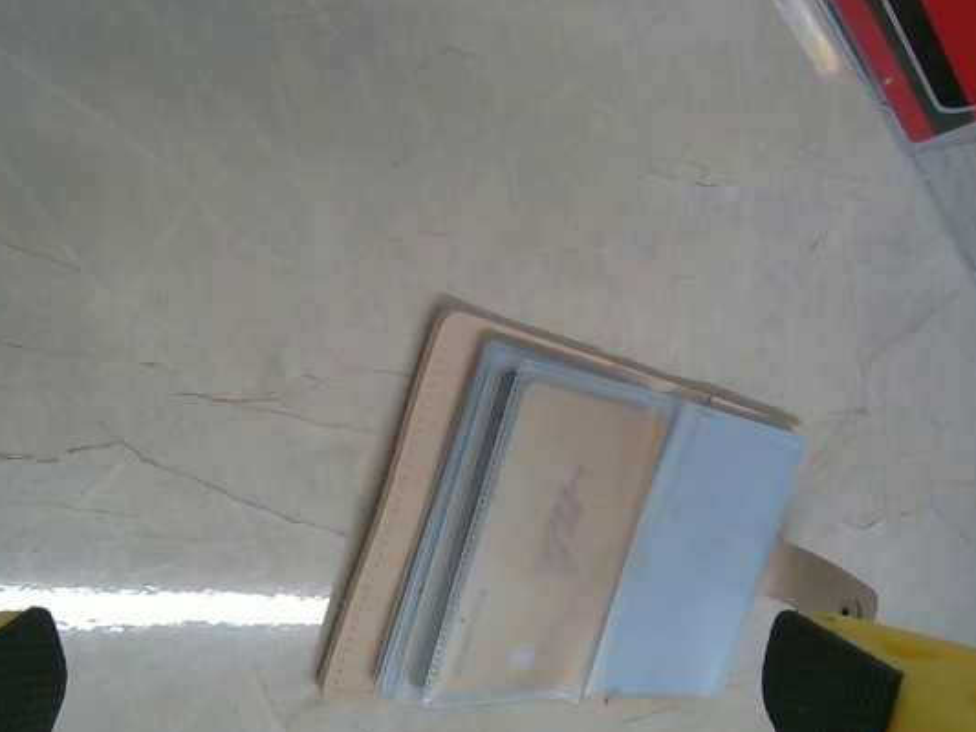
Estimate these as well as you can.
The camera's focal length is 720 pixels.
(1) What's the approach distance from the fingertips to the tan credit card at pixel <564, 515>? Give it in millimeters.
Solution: about 94 millimeters
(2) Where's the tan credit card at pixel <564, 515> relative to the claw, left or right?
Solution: right
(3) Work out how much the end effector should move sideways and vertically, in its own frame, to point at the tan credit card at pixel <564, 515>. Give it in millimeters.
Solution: 43 millimeters right and 48 millimeters down
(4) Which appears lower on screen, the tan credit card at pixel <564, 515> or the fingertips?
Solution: the fingertips
